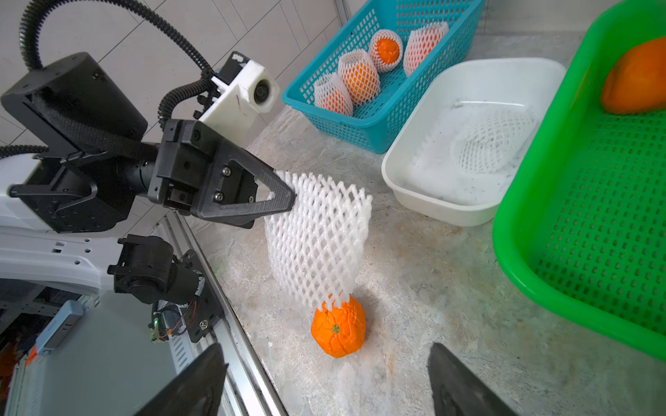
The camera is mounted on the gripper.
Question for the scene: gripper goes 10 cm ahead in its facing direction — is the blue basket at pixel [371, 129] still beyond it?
yes
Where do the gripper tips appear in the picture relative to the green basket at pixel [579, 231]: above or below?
below
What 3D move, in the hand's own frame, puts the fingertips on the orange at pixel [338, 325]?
right by 1.7 cm, down by 13.8 cm, forward by 13.2 cm
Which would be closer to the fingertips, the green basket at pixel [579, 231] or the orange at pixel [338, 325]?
the orange
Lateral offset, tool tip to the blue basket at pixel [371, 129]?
right by 7.3 cm
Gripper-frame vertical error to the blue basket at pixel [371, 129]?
up by 4.3 cm
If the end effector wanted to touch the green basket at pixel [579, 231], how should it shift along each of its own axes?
right by 28.9 cm, down by 4.0 cm, forward by 17.1 cm
